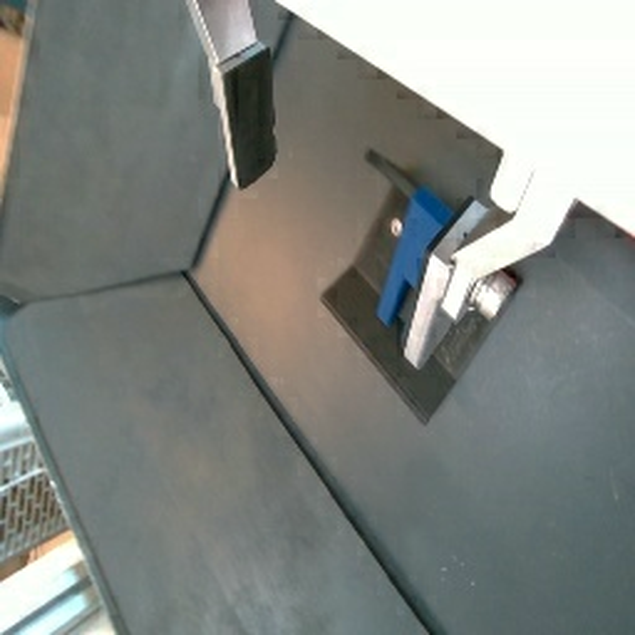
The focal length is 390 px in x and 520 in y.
* **the fixture at 442,378 camera range:** 12.4 inches
* **the surface at 460,236 z distance from camera:** 4.4 inches
* **estimated depth of the peg at 405,251:** 11.0 inches
* **depth reading for the surface at 55,100:** 15.5 inches
* **the surface at 80,187 distance from viewpoint:** 16.9 inches
* **direct distance the peg at 405,251–the fixture at 442,378:** 3.5 inches
